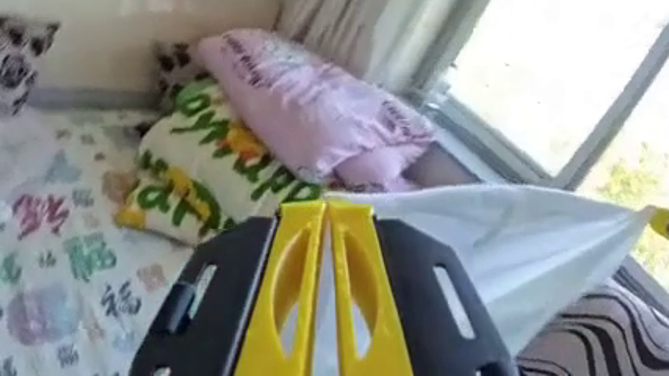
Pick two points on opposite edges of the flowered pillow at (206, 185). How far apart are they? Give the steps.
True size ≈ 42.6 cm
Opposite edges: (160, 232), (256, 136)
Size in the image = √((256 - 160)² + (232 - 136)²) = 136 px
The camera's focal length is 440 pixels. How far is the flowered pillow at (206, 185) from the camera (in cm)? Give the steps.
Depth = focal length × true size / size in the image = 440 × 42.6 / 136 = 137.8 cm
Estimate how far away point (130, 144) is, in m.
1.588
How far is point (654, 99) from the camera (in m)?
1.167
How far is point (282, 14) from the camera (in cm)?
193.5
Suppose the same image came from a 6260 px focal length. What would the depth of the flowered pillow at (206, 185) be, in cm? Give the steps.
Depth = focal length × true size / size in the image = 6260 × 42.6 / 136 = 1960.9 cm
